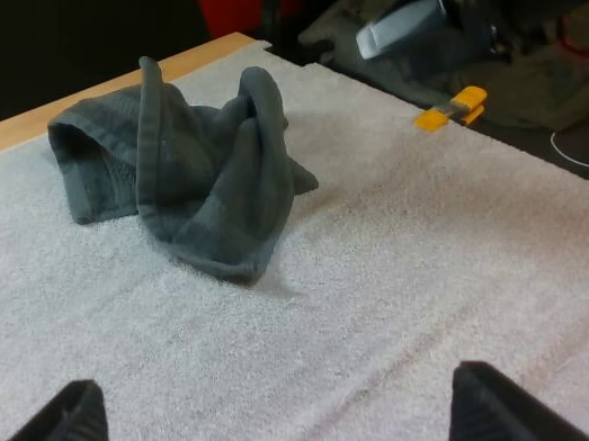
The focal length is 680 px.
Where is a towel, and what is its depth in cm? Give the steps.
Location: (207, 176)
Edge pixels: (71, 107), (294, 194)
Apparent size = sqrt((294 - 71)**2 + (194 - 107)**2) = 239 px
Physical size ~ 21.7 cm
Distance = focal length * physical size / apparent size = 680 * 21.7 / 239 = 61.7 cm
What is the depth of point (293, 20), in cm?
169.7
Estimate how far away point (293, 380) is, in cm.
45.7
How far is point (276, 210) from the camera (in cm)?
58.3
